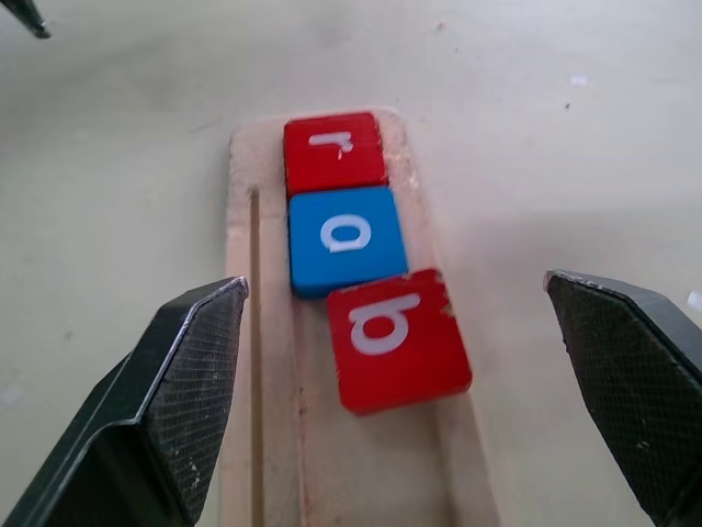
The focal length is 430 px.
[request] Work out how far the red block at <397, 337> is from the camera's viewpoint. [cm] Round it.
[reply] 10 cm.
[request] Is the spot at <195, 446> nearer to the camera than the wooden tray at <263, 361>, or the other way round?
[reply] The spot at <195, 446>.
[request] How far away from the viewer does the blue block at <346, 236> sit? [cm] Round it.
[reply] 12 cm.
[request] Looking at this photo, what's the depth of the spot at <397, 188>? [cm] Round it.
[reply] 14 cm.
[request] delta depth the spot at <518, 147> vs the spot at <531, 469>? [cm] Round it.
[reply] 5 cm.
[request] Pick the farther one: the spot at <340, 335> or the spot at <569, 107>.
[reply] The spot at <569, 107>.
